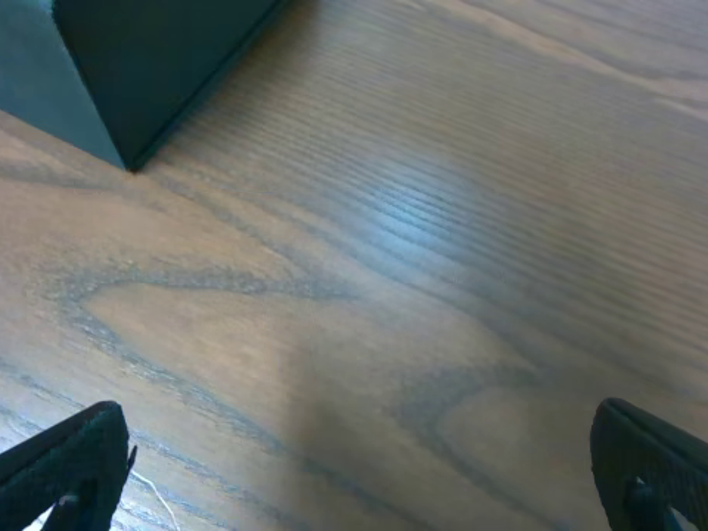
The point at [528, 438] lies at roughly 17.7 cm from the camera.
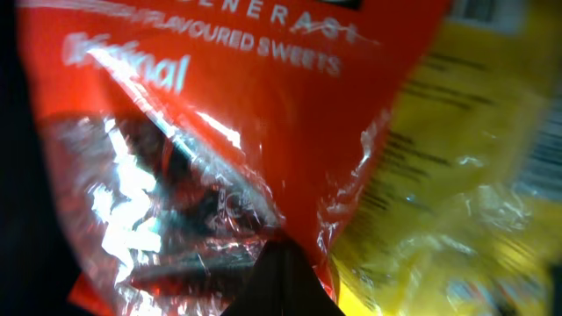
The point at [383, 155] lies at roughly 7.7 cm from the camera.
